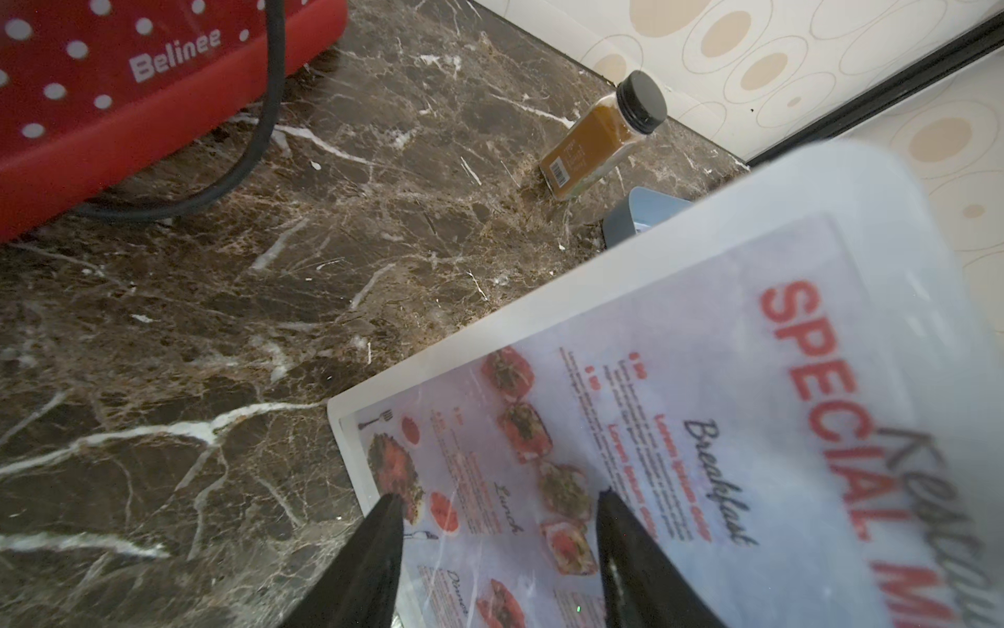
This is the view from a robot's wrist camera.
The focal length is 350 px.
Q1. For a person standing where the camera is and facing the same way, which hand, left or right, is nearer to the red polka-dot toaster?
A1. Left

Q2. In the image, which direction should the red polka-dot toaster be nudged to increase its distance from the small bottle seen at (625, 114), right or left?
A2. Left

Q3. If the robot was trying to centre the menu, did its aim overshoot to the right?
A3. No

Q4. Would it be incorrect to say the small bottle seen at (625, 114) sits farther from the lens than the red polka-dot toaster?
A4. No

